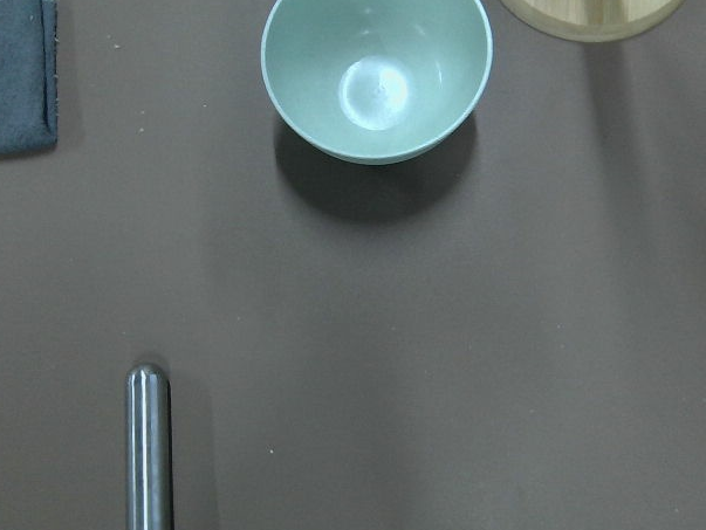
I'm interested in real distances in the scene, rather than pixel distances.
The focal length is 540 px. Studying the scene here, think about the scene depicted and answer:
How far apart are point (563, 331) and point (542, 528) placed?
116 mm

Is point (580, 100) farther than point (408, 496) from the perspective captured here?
Yes

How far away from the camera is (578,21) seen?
354mm

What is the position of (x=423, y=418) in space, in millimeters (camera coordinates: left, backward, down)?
(-43, -330, 94)

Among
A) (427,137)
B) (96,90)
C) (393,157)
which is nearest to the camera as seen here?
(393,157)

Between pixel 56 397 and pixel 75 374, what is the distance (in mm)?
18

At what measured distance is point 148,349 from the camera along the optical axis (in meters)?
0.351

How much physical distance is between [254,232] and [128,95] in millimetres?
136

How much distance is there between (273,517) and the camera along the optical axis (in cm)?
32.8

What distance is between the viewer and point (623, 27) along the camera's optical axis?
354 mm

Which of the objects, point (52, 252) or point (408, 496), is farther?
point (52, 252)

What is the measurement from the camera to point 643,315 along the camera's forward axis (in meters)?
0.330

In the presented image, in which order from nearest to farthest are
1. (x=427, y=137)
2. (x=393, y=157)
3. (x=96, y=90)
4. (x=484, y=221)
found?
(x=393, y=157) → (x=427, y=137) → (x=484, y=221) → (x=96, y=90)

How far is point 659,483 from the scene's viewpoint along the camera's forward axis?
0.314 m

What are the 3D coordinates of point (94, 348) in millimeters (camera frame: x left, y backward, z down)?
(168, -354, 54)

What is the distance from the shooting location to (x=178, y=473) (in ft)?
1.104

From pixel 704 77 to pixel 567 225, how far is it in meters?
0.136

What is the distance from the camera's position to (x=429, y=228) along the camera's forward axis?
0.349 metres

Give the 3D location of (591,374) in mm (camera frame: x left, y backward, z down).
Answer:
(-145, -327, 67)

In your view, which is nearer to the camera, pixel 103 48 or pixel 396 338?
pixel 396 338

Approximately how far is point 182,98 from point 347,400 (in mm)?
234

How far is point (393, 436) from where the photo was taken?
330 mm

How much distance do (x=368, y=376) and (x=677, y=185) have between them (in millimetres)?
231
